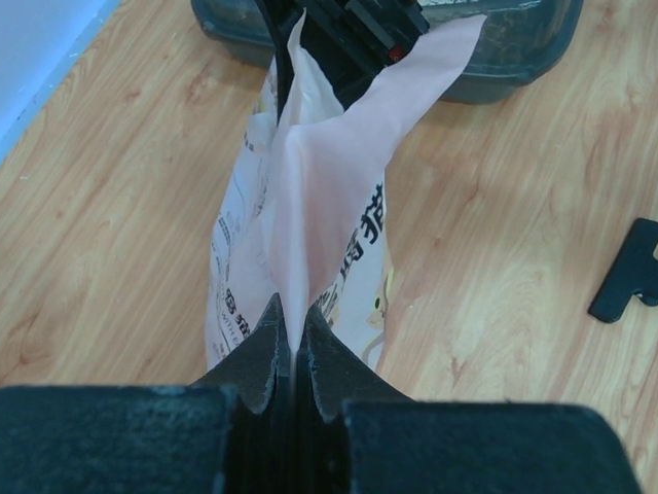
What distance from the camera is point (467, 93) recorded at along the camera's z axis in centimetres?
42.3

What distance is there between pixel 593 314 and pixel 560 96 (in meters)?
0.215

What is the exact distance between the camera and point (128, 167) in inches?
17.39

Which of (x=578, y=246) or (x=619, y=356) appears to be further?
(x=578, y=246)

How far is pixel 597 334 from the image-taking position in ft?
1.253

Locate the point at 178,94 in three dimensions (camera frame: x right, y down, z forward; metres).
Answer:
(-0.162, -0.163, 0.466)

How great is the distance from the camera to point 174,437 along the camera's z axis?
31 mm

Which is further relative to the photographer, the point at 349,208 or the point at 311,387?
the point at 349,208

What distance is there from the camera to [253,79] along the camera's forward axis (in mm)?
467

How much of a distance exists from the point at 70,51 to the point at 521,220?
1.703 ft

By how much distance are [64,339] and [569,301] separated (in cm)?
45.0

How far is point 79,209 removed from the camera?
1.409 ft

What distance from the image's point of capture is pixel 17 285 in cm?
40.8

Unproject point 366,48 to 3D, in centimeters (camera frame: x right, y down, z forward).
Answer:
(1.5, -8.3, 18.7)

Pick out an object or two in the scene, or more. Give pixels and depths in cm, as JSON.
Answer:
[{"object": "bag", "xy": [318, 185], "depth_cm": 11.6}]

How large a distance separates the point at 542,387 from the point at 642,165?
0.228m

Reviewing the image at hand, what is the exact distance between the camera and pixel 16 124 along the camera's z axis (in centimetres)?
47.1

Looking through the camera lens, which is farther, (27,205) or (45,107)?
(45,107)
